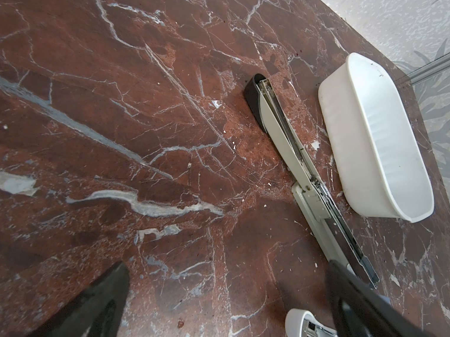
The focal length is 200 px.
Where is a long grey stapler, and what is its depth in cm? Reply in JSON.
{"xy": [332, 234], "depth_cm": 24.7}
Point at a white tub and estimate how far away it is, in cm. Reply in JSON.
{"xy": [384, 178], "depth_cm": 25.3}
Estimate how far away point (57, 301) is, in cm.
12.7
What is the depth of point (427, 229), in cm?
43.6
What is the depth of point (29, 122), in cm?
14.3
